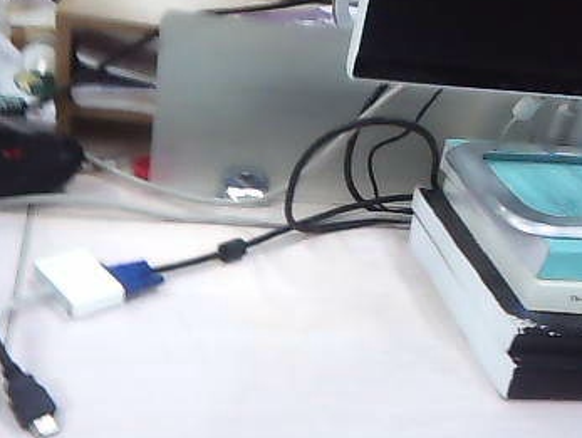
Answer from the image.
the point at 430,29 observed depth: 474 mm
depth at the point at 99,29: 670 mm
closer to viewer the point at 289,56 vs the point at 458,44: the point at 458,44
